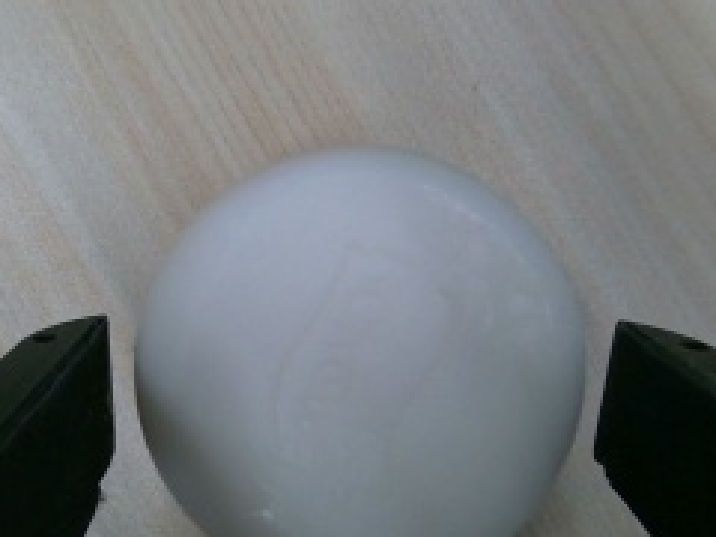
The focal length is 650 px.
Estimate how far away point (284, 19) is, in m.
0.121
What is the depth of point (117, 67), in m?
0.121
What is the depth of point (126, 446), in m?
0.127
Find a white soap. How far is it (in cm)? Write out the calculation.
Position in the image: (359, 353)
Edges: (138, 371), (583, 371)
Span in pixels = 583 - 138 = 445 px
Actual span ≈ 6.3 cm
Depth = focal length × actual span / span in pixels = 650 × 6.3 / 445 = 9.2 cm
